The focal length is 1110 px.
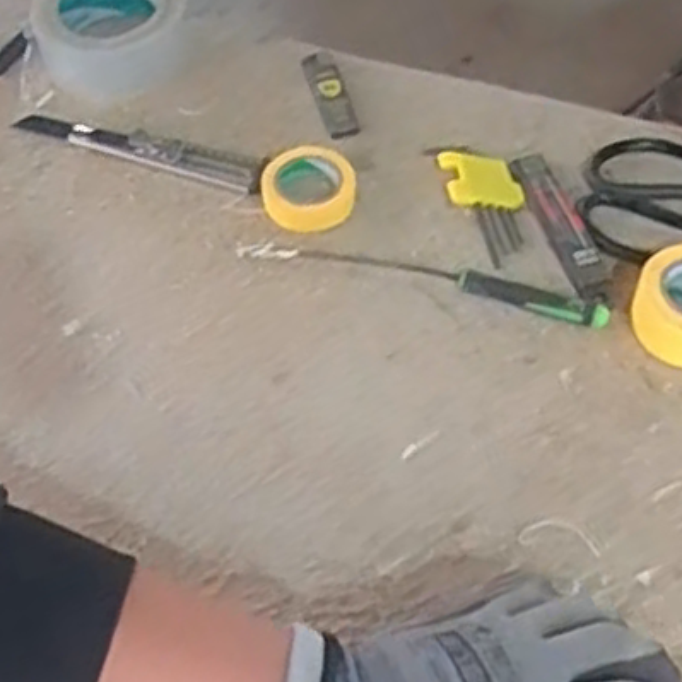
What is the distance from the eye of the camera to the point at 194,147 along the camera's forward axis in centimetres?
76.3

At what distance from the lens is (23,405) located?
65.9 centimetres

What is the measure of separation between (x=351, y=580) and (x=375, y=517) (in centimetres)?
3.8

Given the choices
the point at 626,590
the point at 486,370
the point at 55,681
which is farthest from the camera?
the point at 486,370

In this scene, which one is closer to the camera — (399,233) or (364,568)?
(364,568)

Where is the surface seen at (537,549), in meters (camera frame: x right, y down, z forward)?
(0.103, 0.109, 0.598)

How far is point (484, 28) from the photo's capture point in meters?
2.113

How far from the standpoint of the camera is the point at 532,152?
0.747 m

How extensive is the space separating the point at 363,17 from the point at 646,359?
1.648 metres

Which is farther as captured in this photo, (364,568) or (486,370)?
(486,370)

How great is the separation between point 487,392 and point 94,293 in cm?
25.3

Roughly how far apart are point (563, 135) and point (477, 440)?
23.8cm

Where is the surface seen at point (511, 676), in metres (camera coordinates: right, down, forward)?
(0.069, 0.136, 0.464)

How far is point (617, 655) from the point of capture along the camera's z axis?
19.05 inches

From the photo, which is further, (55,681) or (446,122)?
(446,122)

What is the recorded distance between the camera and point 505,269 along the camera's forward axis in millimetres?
703

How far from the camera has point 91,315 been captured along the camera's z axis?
2.250 feet

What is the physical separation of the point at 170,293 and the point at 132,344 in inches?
1.72

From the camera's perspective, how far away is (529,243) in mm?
709

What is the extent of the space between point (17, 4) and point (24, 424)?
0.379 metres

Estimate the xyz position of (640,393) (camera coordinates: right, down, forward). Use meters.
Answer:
(0.171, 0.030, 0.646)

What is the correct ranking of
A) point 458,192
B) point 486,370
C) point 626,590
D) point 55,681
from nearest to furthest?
1. point 55,681
2. point 626,590
3. point 486,370
4. point 458,192

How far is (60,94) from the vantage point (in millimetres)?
805
